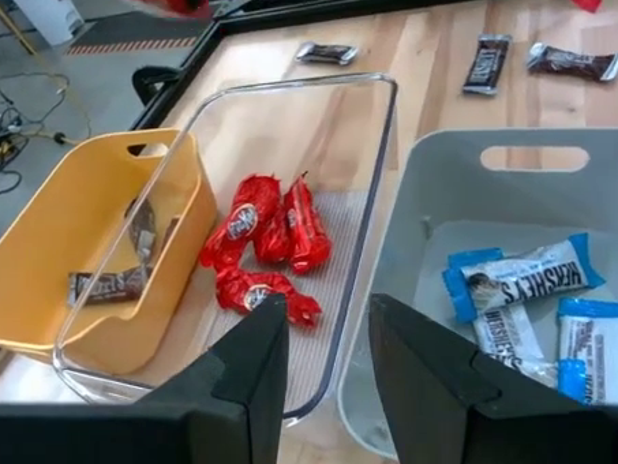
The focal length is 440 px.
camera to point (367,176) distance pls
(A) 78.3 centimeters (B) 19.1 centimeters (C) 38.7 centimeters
C
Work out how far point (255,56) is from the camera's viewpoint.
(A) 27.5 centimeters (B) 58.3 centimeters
B
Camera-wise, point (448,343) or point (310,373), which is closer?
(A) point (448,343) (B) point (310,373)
A
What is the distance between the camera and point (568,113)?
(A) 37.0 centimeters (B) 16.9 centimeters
A
